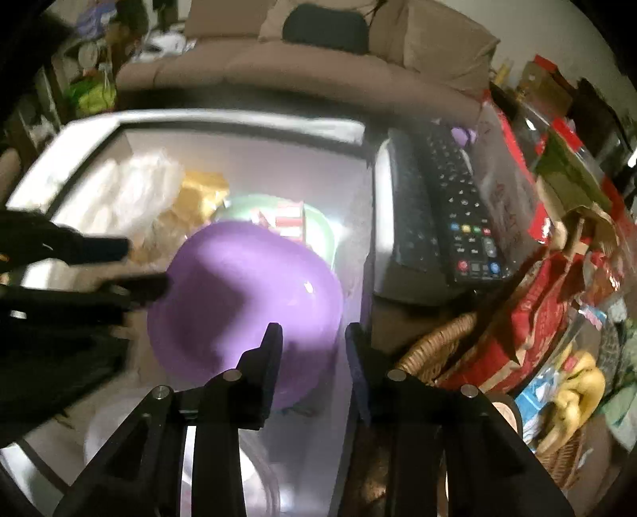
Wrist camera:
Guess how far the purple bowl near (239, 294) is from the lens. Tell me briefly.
Roughly 0.179 metres.
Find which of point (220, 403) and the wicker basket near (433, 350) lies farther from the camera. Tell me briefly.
The wicker basket near (433, 350).
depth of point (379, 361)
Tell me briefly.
Around 0.087 metres.
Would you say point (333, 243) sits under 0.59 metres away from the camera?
yes
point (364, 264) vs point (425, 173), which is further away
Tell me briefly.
Farther: point (425, 173)
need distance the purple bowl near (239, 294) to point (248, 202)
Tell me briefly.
About 0.117 metres apart.
